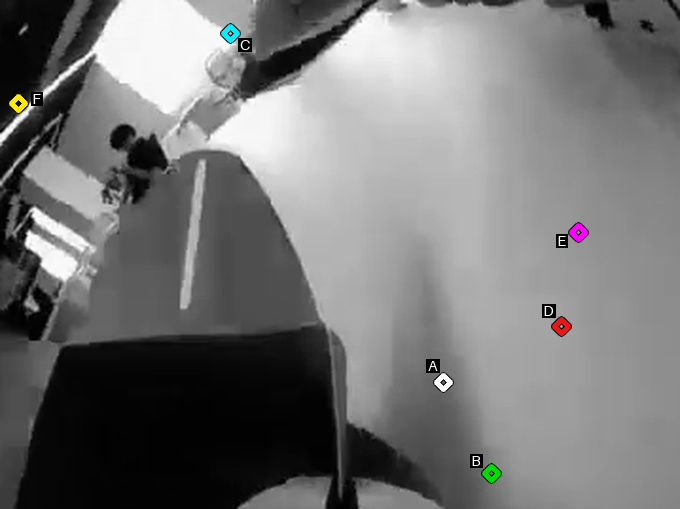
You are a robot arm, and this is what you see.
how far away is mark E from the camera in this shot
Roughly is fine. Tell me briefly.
The camera sees mark E at a depth of 6 inches.
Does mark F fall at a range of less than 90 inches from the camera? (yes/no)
No.
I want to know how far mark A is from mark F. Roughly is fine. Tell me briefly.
Going straight from mark A to mark F covers 201 inches.
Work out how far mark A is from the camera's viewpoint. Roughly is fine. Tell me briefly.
The z-distance from the camera to mark A is 6 inches.
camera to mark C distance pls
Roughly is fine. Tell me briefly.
The depth of mark C is 158 inches.
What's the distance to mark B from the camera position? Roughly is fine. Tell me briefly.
Relative to the camera, mark B sits at a depth of 5 inches.
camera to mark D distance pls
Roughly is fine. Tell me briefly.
Looking through the camera, mark D is about 5 inches away.
